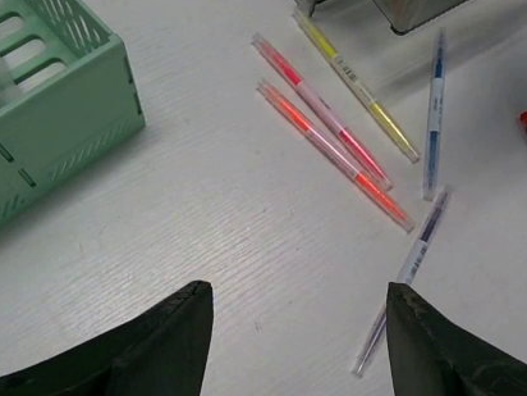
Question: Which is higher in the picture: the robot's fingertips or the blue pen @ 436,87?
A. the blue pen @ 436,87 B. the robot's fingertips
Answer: A

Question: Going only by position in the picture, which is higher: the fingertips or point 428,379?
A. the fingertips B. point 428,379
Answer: A

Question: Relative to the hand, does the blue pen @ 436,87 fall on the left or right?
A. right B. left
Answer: A

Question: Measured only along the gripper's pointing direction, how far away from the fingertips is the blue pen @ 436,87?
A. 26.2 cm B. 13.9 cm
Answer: A

